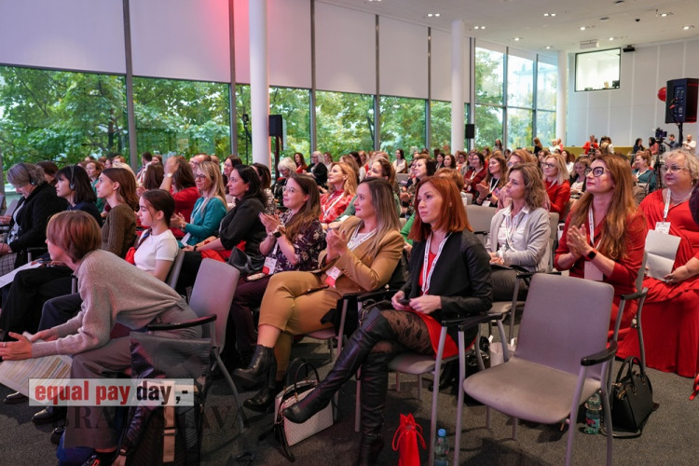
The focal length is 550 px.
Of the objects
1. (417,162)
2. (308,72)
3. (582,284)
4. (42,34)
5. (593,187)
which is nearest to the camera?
(582,284)

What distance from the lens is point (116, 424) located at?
243 cm

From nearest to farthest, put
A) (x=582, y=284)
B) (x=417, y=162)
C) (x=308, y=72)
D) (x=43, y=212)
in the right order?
(x=582, y=284), (x=43, y=212), (x=417, y=162), (x=308, y=72)

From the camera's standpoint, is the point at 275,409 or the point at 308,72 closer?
the point at 275,409

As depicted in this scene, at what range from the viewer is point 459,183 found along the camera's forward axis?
486cm

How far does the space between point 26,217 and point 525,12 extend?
14.0 metres

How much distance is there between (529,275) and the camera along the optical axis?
3.15 m

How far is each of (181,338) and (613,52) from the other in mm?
23694

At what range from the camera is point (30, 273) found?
366 centimetres

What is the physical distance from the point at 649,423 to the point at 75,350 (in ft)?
9.32

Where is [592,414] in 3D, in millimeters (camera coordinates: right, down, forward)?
(1222, 913, 2746)

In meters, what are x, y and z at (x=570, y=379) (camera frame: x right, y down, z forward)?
(0.94, 0.63, 2.33)

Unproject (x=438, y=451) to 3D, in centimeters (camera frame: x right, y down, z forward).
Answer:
(40, 98, 244)

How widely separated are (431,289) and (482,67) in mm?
17374

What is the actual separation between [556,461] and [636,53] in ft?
75.7

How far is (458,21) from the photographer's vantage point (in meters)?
15.4

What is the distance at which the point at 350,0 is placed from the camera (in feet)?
43.1

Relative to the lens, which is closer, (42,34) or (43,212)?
(43,212)

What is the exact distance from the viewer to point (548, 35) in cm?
1814

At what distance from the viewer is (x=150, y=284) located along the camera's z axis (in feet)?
8.64

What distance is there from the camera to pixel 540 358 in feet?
8.24

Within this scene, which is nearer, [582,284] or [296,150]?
[582,284]

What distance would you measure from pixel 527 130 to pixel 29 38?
16.9m
